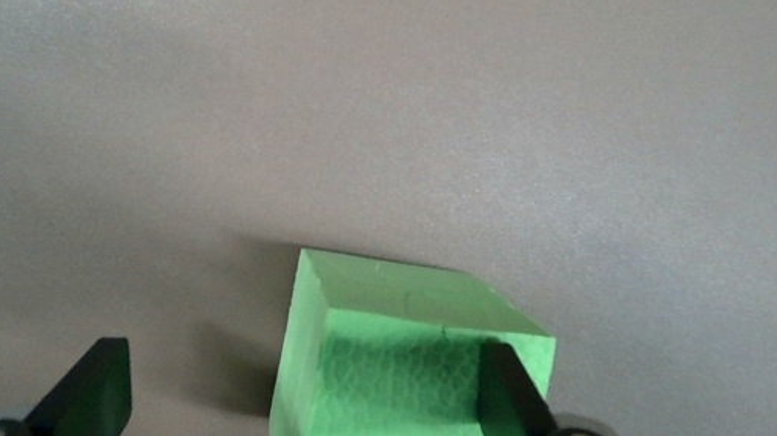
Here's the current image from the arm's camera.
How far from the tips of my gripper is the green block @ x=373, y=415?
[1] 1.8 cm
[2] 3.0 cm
2
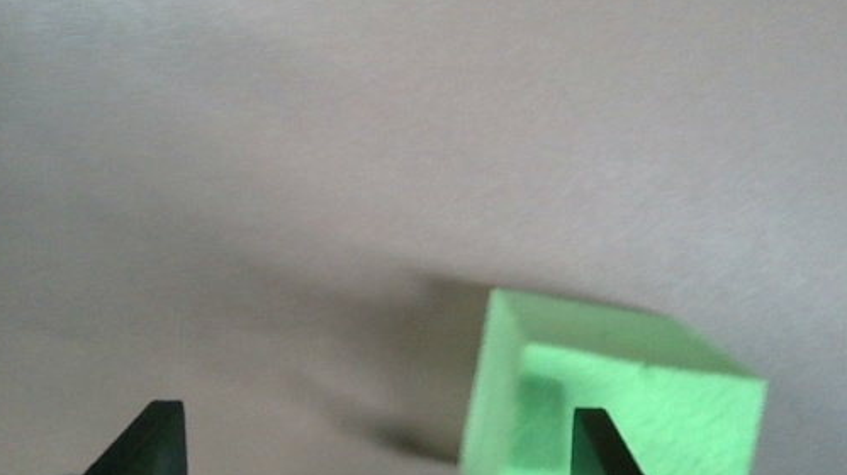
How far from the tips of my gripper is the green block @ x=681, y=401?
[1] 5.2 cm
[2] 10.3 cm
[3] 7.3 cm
3
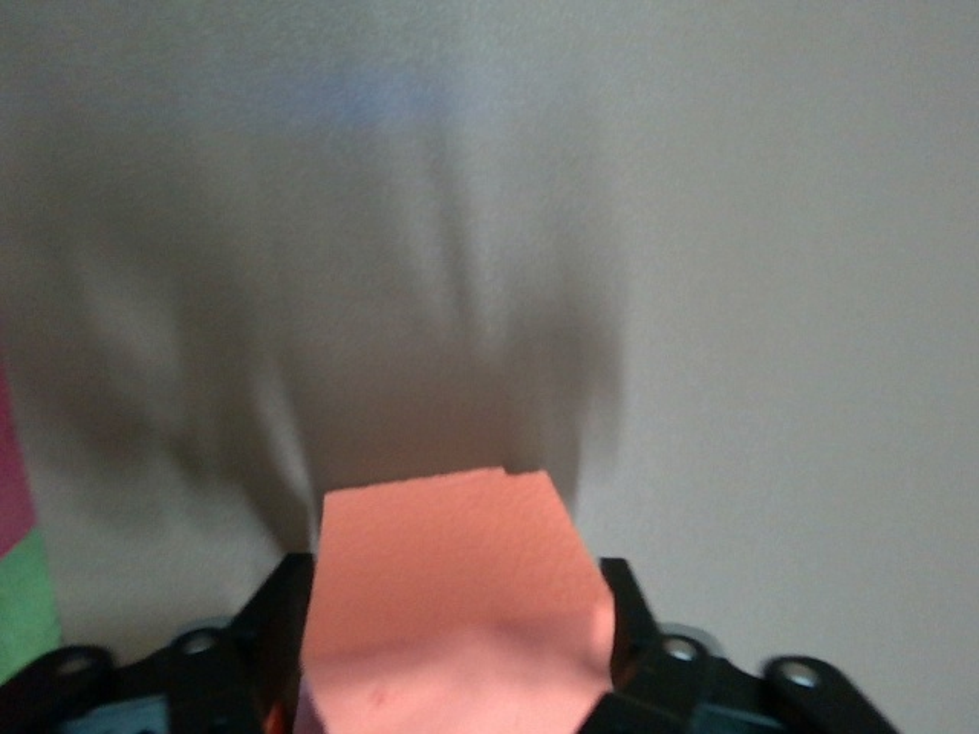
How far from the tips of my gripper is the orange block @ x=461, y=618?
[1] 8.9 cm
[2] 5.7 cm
2
